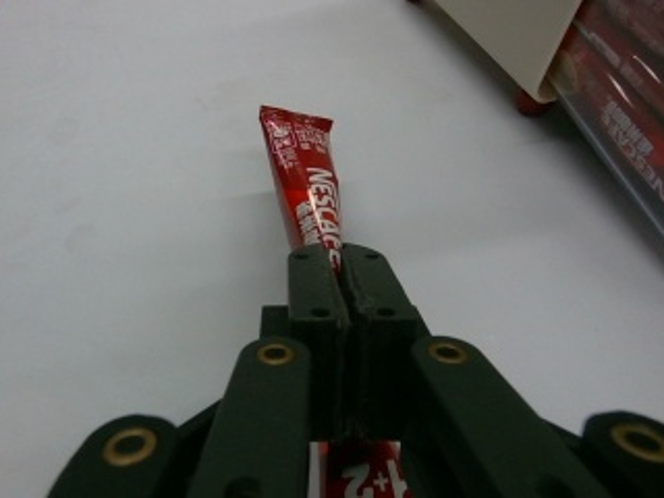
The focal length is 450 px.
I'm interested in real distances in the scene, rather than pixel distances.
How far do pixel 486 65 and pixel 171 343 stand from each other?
21.1cm

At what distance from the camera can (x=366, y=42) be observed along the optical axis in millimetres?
252

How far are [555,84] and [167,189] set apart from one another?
0.528 feet

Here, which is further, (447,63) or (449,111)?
(447,63)

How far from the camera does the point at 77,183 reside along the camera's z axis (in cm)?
17.4

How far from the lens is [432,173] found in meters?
0.189

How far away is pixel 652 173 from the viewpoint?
159 mm

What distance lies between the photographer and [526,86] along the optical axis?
7.74 inches

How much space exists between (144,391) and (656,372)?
15.1cm

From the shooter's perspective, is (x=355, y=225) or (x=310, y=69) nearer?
(x=355, y=225)

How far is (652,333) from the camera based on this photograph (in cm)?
15.0

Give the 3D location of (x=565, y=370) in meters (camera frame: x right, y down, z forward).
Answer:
(0.069, 0.036, 0.139)

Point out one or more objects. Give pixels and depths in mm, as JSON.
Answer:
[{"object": "red coffee stick sachet", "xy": [303, 181], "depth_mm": 137}]

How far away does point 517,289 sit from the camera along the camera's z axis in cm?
15.6

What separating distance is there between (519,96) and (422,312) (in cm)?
12.8

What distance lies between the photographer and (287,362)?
0.068 meters

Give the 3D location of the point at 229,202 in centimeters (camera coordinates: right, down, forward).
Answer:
(-4.0, -1.8, 17.2)

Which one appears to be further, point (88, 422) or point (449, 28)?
point (449, 28)
